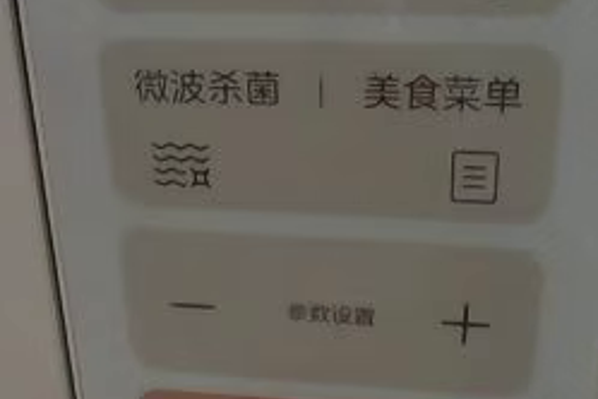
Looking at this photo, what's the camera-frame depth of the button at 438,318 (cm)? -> 13.0
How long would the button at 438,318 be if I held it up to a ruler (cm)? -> 5.8
